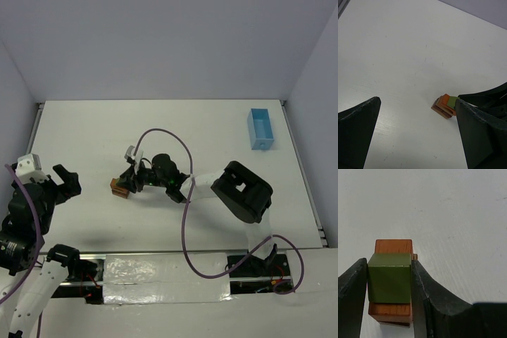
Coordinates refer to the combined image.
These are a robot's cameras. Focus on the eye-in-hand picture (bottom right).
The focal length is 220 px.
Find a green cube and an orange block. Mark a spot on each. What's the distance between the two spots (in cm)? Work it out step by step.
Green cube: at (389, 282), depth ≈ 14.6 cm
Orange block: at (393, 246), depth ≈ 17.3 cm
Offset in the image plane ≈ 2.3 cm
Depth offset = 17.3 - 14.6 = 2.7 cm
Distance = sqrt(offset in the image plane^2 + depth offset^2) = sqrt(2.3^2 + 2.7^2) = 3.5 cm
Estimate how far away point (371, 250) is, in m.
0.26
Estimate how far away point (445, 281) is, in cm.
23.1
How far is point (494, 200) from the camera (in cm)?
27.3
